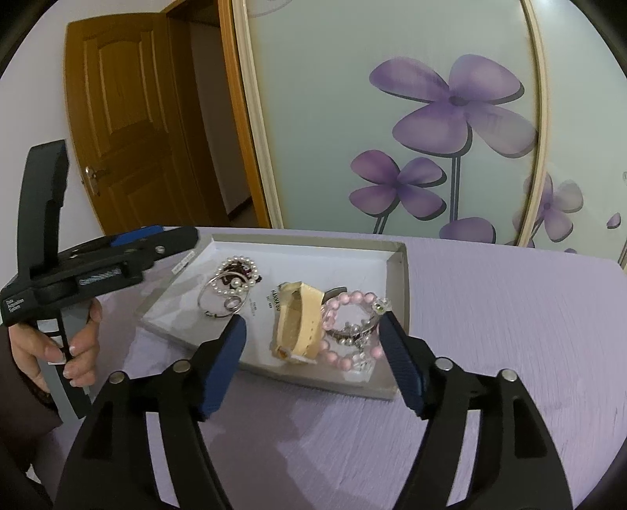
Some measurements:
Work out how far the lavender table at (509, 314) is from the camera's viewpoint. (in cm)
About 19.4 cm
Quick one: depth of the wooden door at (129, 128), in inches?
About 37.9 in
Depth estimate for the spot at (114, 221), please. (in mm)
About 1004 mm
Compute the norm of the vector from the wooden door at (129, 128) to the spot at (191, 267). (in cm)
About 132.3 cm
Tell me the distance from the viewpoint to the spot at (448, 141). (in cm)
About 50.1 cm
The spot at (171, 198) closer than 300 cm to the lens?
Yep
